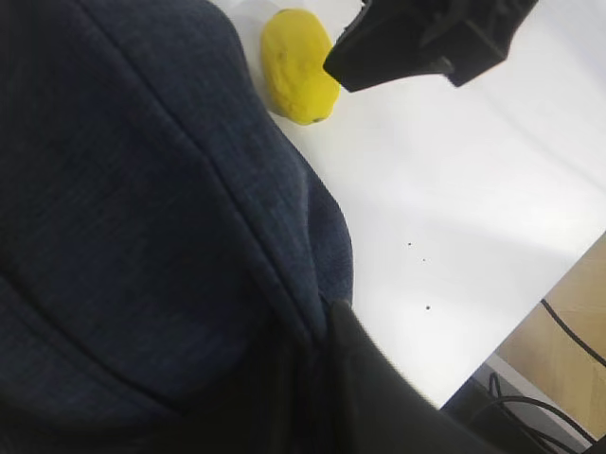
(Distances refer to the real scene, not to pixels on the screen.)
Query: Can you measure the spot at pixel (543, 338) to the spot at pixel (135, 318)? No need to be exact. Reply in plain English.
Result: Between the spot at pixel (543, 338) and the spot at pixel (135, 318), the distance is 144cm.
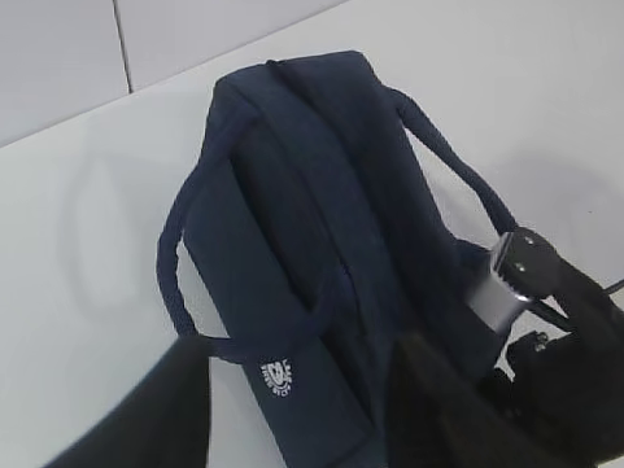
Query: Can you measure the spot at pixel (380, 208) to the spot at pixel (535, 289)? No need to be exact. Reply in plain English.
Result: Between the spot at pixel (380, 208) and the spot at pixel (535, 289), the distance is 9cm.
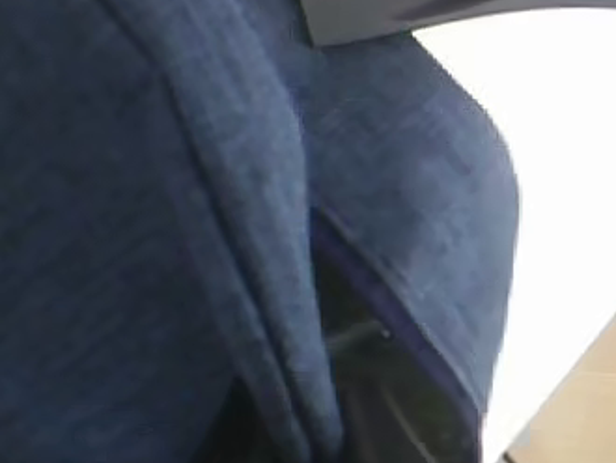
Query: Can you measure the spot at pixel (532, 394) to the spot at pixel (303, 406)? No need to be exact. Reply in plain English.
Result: Between the spot at pixel (532, 394) and the spot at pixel (303, 406), the distance is 35cm.
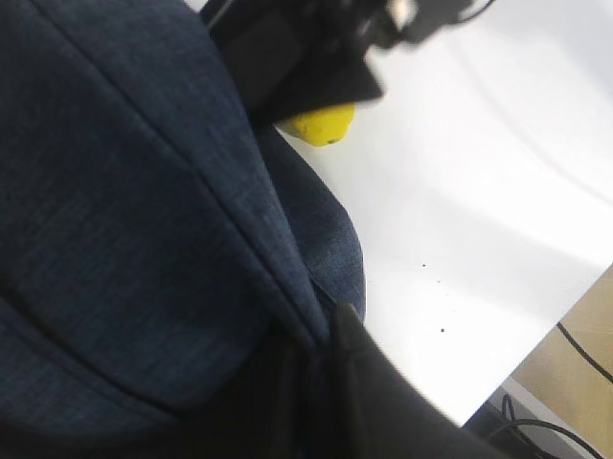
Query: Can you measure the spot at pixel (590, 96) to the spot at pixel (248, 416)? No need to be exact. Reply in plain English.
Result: Between the spot at pixel (590, 96) and the spot at pixel (248, 416), the distance is 42cm.
